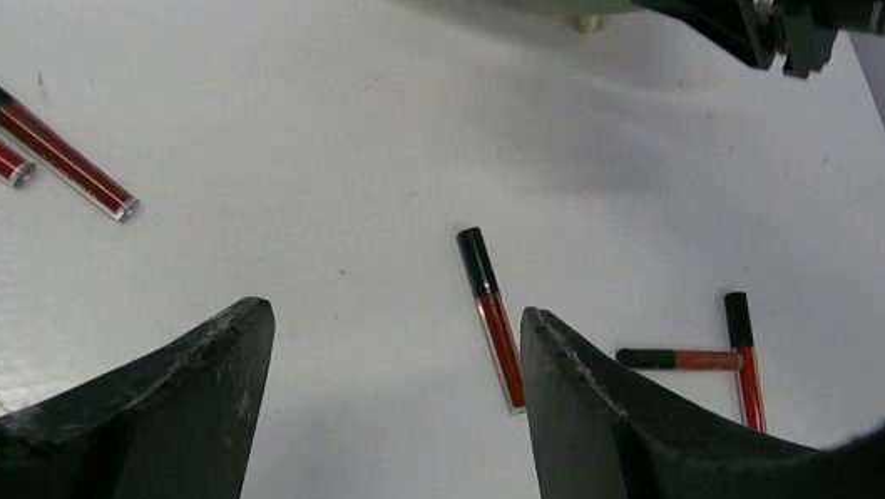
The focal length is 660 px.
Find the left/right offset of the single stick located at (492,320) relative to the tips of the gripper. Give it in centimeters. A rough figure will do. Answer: Right: 5 centimetres
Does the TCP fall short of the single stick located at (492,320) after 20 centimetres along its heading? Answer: Nope
